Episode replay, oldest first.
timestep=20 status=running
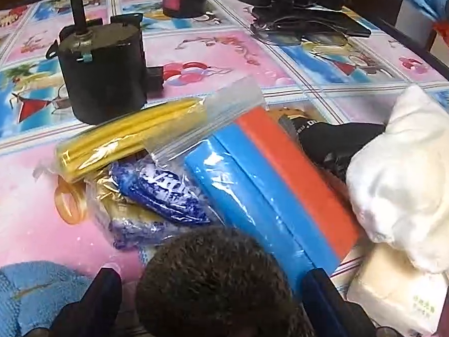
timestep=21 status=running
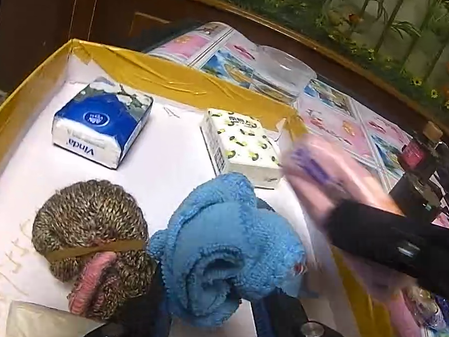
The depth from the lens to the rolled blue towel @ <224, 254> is 8.9 centimeters.
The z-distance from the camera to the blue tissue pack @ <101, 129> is 19.7 centimeters.
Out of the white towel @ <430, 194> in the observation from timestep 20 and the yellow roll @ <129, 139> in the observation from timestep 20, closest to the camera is the white towel.
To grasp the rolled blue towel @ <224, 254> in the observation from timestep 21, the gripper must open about 4.7 centimeters.
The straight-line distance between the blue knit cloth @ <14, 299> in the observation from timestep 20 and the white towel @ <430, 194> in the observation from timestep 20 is 18.5 centimeters.
